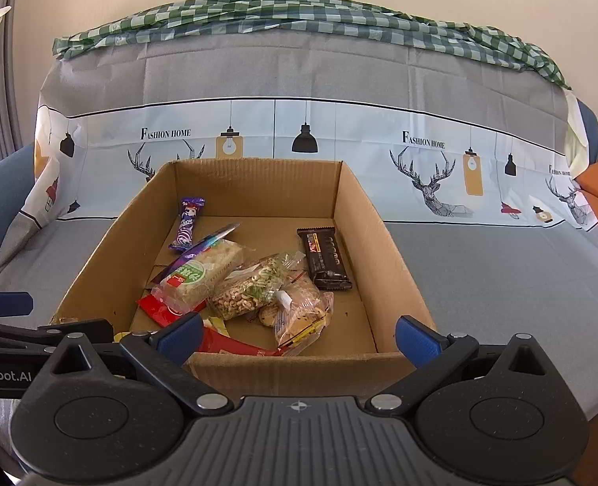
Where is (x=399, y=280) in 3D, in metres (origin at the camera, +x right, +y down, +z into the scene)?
(0.085, 0.032, 0.241)

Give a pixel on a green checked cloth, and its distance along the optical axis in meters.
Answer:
(303, 21), 0.531 meters

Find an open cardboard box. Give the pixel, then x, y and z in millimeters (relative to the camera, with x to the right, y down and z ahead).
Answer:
[366, 234], at (77, -9, 333)

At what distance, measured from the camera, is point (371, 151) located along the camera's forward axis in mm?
644

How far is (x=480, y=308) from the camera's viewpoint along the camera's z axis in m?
0.363

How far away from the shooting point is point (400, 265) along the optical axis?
23.9 cm

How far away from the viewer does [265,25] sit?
0.532m

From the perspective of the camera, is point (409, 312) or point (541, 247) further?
point (541, 247)

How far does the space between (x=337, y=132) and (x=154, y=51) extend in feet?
1.588

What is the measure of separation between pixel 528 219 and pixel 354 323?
650mm

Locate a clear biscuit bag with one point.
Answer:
(303, 317)

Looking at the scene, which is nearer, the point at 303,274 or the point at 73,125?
the point at 303,274

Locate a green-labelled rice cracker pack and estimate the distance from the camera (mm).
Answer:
(200, 274), 311 mm

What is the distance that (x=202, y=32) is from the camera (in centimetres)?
51.8

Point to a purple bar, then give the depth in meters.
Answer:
(188, 223), 0.407 meters

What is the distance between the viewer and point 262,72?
57.5 cm

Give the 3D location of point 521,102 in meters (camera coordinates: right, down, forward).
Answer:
(0.688, -0.437, 0.642)

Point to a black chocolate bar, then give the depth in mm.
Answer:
(324, 258), 379 mm

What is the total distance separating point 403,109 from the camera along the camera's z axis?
2.057ft

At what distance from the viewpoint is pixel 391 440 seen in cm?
4.4

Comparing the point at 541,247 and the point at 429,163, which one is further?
the point at 429,163

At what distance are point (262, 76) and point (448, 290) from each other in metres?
0.565

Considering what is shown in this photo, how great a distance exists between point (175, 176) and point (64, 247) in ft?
0.862
